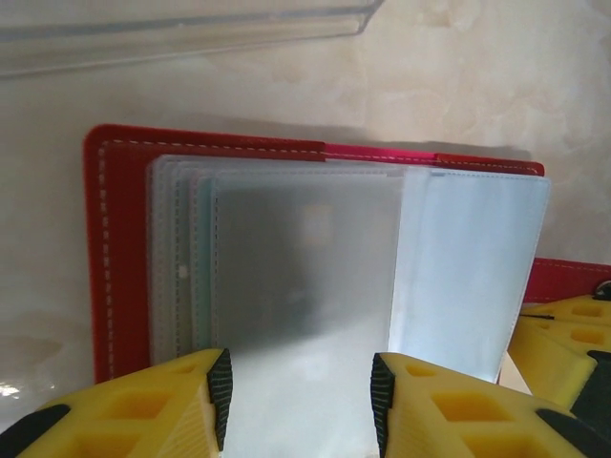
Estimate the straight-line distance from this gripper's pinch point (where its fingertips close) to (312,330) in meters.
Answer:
0.01

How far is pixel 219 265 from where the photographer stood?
8.9 cm

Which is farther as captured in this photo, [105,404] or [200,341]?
[200,341]

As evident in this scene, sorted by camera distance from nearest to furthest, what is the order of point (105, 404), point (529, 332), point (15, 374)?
point (105, 404)
point (15, 374)
point (529, 332)

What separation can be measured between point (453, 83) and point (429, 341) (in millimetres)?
89

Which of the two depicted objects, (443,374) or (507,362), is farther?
(507,362)

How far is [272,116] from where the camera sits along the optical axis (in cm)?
10.0

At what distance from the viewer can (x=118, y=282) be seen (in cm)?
8.4

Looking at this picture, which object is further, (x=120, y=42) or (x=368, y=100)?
(x=368, y=100)

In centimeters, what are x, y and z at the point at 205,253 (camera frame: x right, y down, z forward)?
(-2.2, 0.5, 8.7)

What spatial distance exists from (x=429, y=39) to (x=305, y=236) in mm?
75

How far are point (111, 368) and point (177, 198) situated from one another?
4.4 centimetres

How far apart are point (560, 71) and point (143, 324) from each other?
0.18 metres

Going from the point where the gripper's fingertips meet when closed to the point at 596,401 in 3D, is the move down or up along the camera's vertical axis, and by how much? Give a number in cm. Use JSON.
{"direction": "down", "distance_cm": 2.5}

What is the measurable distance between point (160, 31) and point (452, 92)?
93 millimetres

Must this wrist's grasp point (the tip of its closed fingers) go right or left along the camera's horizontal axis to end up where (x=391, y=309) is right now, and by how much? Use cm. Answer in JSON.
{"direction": "right", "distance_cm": 2.9}

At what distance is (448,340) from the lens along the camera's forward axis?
0.14 m

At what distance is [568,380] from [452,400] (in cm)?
9.6

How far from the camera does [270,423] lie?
0.360ft

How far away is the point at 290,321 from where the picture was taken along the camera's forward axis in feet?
0.34

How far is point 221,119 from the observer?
3.71 inches

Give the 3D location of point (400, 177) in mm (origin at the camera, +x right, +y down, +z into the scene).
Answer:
(30, -16, 110)

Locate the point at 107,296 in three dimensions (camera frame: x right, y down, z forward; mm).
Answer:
(-43, 14, 84)

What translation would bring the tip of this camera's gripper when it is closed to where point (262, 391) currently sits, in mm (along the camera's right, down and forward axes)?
(-11, 11, 11)

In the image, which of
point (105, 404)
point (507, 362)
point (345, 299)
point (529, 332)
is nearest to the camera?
point (105, 404)

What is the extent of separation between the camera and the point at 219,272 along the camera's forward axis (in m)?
0.09

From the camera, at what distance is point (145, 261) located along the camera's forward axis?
8.5cm
